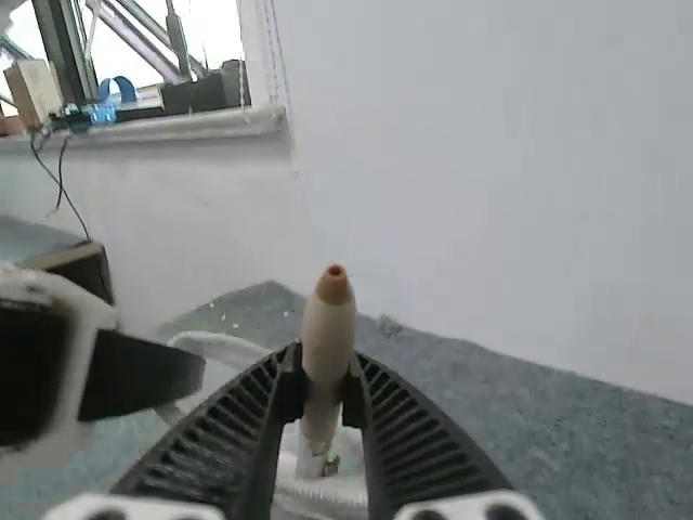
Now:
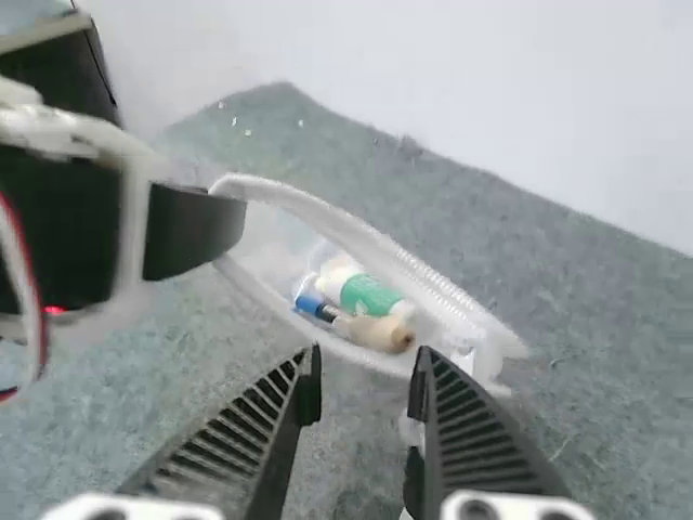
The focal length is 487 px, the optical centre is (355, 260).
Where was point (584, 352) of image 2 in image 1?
[591, 511]
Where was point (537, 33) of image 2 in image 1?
[484, 216]
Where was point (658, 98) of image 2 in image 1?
[601, 256]
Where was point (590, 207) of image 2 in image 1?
[570, 365]
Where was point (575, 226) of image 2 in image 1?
[558, 382]
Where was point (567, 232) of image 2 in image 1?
[551, 388]
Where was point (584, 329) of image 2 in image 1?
[587, 486]
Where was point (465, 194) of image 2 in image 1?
[445, 361]
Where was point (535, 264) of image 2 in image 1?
[524, 423]
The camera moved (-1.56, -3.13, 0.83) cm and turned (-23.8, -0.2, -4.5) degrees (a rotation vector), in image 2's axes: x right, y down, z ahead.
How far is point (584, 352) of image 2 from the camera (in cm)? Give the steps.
Match in image 1: (591, 511)
Lens distortion: small
With the camera's turn undone = (591, 511) rotated by (23.8, 0.2, 4.5) degrees = (555, 305)
Parallax in y = 305 - 352 = -47 px
Pixels from centre = 305 - 260 = 45 px
Depth = (focal length · move down - pixels from centre · move ahead) / parallax = (487 · (-3.13) - 45 · 0.83) / (-47) = (-1524.31 - 37.35) / (-47) = -1561.66 / (-47) = 33.2 cm
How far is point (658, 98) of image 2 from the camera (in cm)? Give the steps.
Match in image 1: (601, 256)
Lens distortion: small
With the camera's turn undone = (601, 256) rotated by (23.8, 0.2, 4.5) degrees = (633, 63)
Parallax in y = 63 - 98 = -35 px
Pixels from centre = 63 - 260 = -197 px
Depth = (focal length · move down - pixels from centre · move ahead) / parallax = (487 · (-3.13) - (-197) · 0.83) / (-35) = (-1524.31 - (-163.51)) / (-35) = -1360.8 / (-35) = 38.9 cm
